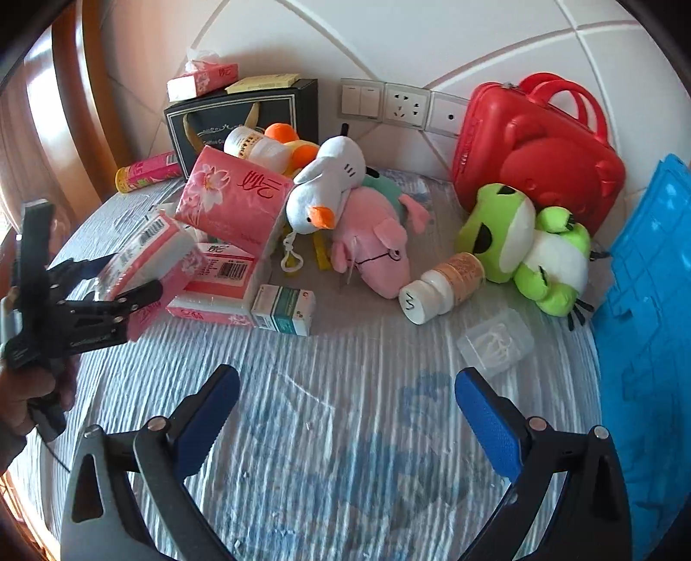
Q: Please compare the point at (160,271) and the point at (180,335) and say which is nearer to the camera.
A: The point at (160,271).
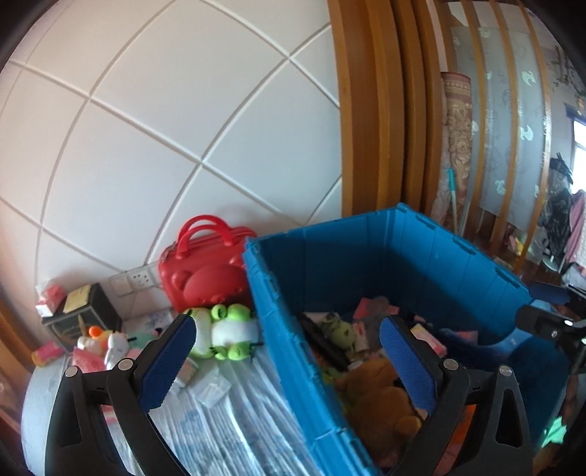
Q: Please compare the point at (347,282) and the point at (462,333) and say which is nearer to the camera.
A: The point at (462,333).
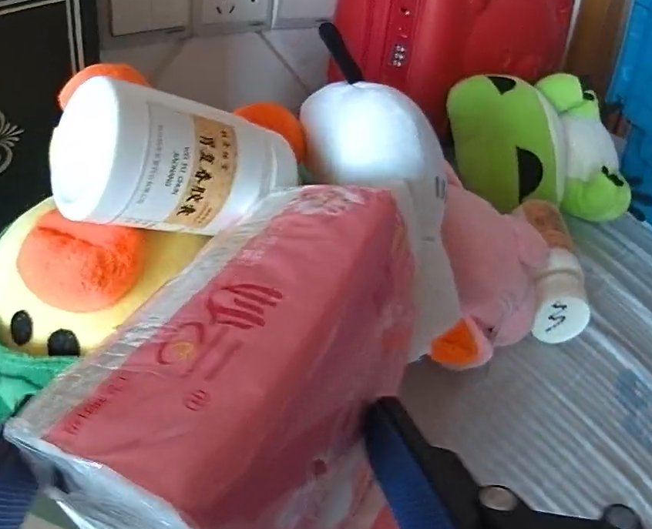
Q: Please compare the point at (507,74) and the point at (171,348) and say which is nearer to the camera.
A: The point at (171,348).
